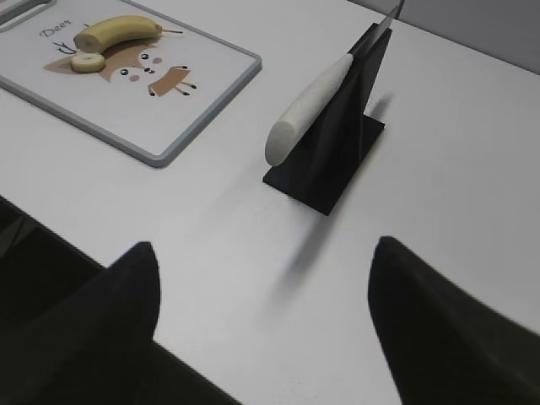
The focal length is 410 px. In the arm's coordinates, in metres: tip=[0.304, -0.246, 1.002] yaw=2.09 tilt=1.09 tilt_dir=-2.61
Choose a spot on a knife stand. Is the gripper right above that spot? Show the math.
Knife stand: at (337, 143)
Spot straight below the gripper: below the image
Offset right in the image ≈ 0.075 m
Offset up in the image ≈ 0.245 m
Image right, in the arm's axes = (cos(yaw), sin(yaw)) = (cos(2.09), sin(2.09)) = (-0.496, 0.868)
Image up, in the arm's axes = (-sin(yaw), cos(yaw)) = (-0.868, -0.496)
Move = offset right · image right + offset up · image up = 0.075 · (-0.496, 0.868) + 0.245 · (-0.868, -0.496) = (-0.250, -0.056) m
Goal = tip + move = (0.304, -0.246) + (-0.250, -0.056) = (0.054, -0.302) m
Length of the move = √((-0.250)² + (-0.056)²) = 0.256 m
Lined up (within 0.02 m)? 0.256 ≥ 0.02, so no
